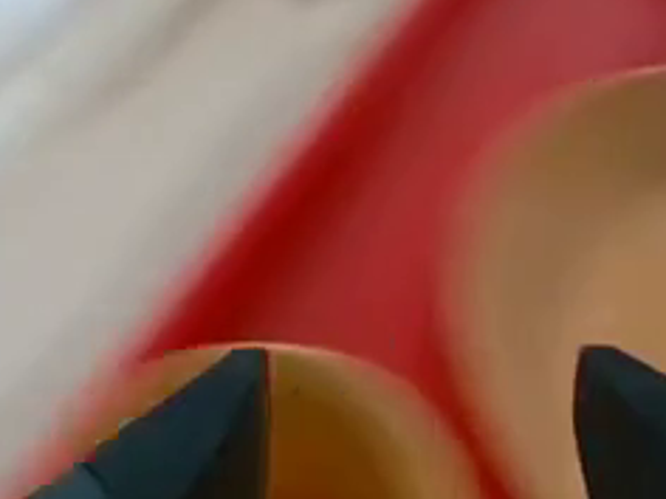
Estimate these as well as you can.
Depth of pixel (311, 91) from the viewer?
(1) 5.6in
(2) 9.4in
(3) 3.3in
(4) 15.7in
4
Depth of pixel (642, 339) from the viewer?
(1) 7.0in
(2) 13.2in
2
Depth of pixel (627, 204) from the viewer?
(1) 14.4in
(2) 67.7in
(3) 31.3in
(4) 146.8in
1
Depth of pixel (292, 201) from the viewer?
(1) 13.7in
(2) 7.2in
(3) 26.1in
1
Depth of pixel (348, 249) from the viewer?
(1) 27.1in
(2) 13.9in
2
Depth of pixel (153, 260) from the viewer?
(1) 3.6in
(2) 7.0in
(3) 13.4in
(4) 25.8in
3
